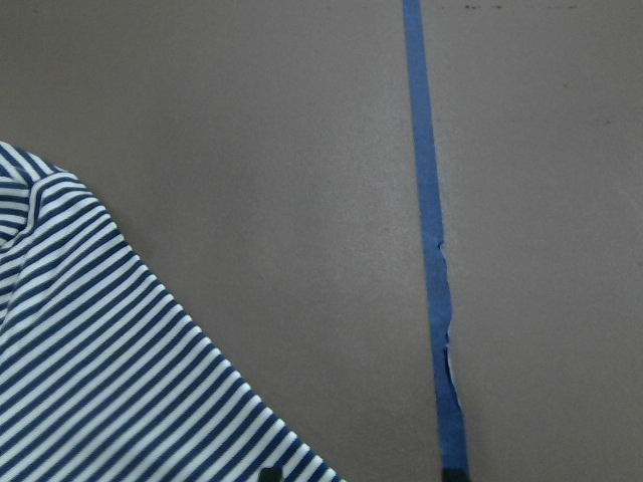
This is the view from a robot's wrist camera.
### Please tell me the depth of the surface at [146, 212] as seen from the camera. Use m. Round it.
0.21

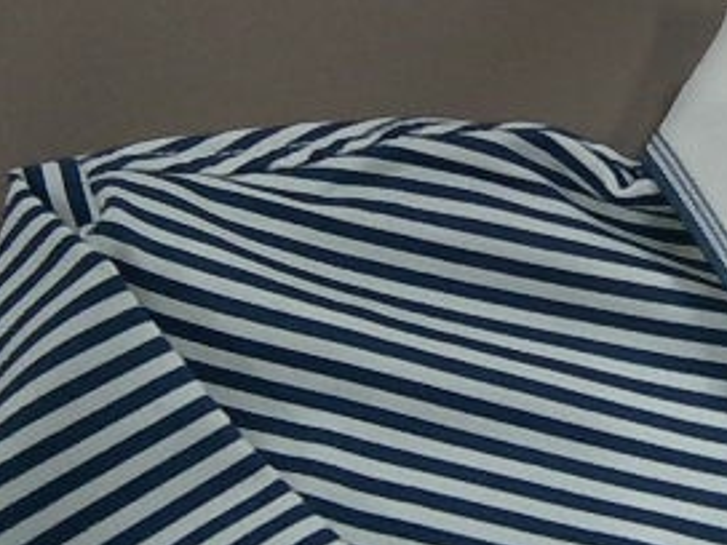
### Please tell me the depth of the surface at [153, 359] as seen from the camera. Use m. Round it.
0.22

